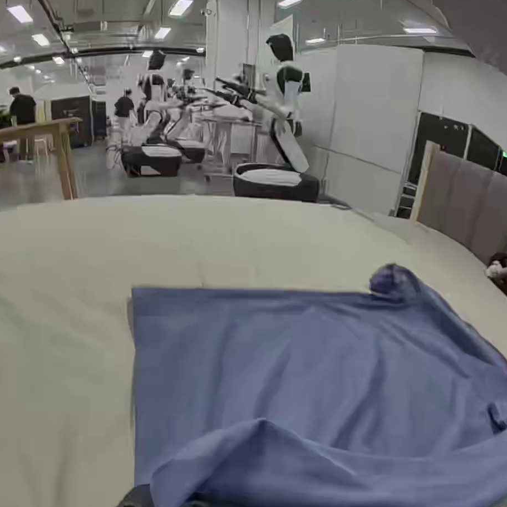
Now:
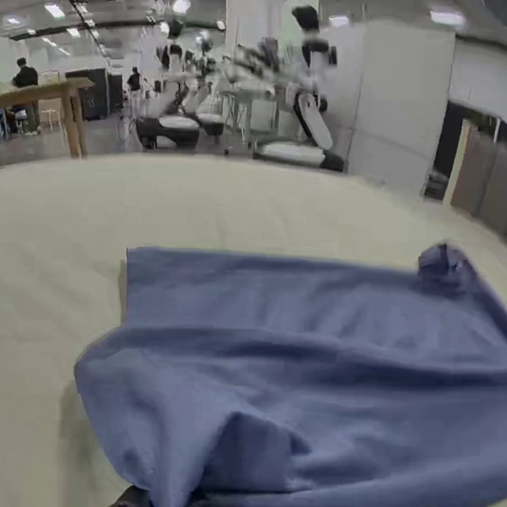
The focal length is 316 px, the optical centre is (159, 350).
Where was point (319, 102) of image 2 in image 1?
[294, 127]
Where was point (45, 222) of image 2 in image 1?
[56, 266]
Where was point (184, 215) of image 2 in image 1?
[173, 257]
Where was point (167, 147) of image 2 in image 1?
[151, 175]
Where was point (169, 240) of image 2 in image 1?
[163, 281]
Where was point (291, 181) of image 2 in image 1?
[266, 215]
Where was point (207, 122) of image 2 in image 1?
[189, 148]
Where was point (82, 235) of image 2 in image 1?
[91, 278]
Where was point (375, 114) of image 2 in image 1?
[350, 134]
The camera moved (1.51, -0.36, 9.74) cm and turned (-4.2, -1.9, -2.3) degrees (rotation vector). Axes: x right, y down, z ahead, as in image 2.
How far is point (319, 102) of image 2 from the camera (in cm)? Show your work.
Match in image 1: (294, 127)
Lens distortion: too large to triangulate
Depth ≈ 171.4 cm
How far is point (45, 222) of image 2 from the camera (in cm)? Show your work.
Match in image 1: (56, 266)
Lens distortion: too large to triangulate
Depth ≈ 46.0 cm
